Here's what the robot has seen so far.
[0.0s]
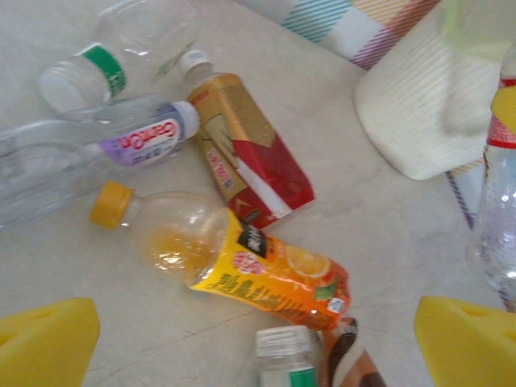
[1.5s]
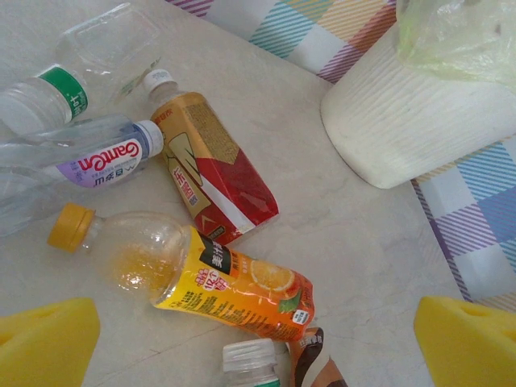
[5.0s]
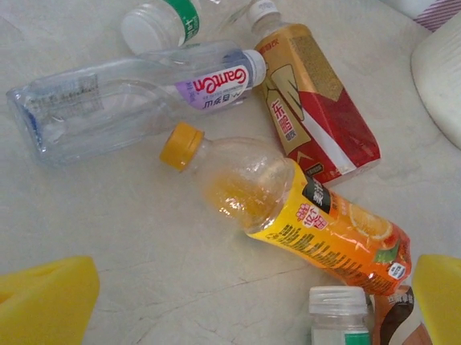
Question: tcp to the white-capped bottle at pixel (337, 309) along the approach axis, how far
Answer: 0.079 m along the approach axis.

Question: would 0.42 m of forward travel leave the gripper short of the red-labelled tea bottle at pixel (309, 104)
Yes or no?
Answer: no

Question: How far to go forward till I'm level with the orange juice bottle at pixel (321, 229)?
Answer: About 0.102 m along the axis.

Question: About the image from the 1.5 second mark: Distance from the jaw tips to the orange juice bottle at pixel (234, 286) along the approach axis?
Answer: I'd say 0.109 m.

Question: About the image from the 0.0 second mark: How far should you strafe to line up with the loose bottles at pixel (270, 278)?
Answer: Something like 0.012 m to the right.

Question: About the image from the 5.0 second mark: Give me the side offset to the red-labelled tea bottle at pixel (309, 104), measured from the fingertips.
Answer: Close to 0.046 m to the right.

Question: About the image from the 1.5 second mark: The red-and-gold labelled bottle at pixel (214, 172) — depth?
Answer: Looks like 0.266 m.

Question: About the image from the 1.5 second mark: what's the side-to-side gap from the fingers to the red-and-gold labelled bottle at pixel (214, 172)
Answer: 0.033 m to the left, more or less.

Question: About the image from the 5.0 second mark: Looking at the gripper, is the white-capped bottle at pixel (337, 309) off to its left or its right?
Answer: From what I can see, right.

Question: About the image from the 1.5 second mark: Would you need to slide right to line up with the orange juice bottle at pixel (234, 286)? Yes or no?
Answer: no

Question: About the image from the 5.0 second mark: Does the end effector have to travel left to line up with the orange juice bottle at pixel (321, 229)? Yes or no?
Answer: no

